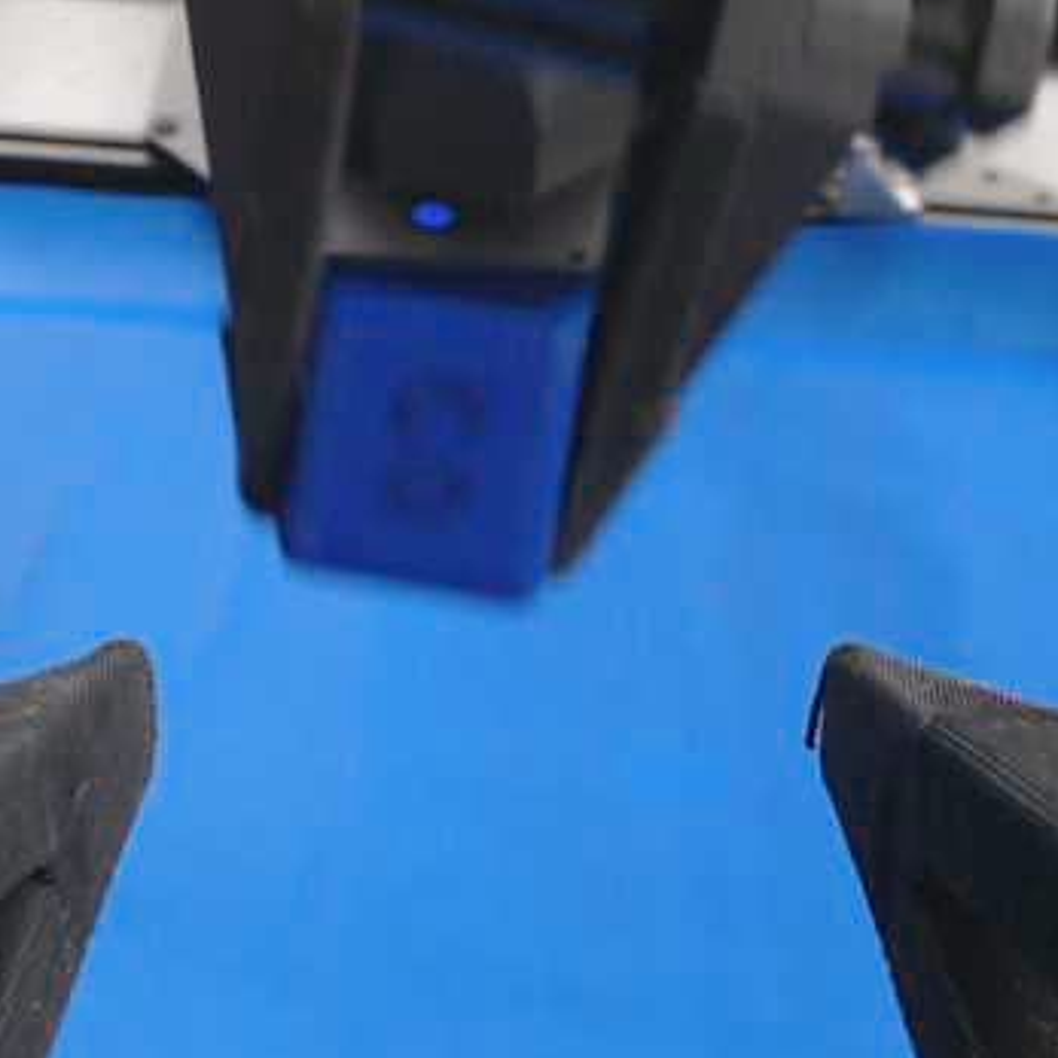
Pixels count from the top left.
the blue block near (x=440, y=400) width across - 2.9 cm.
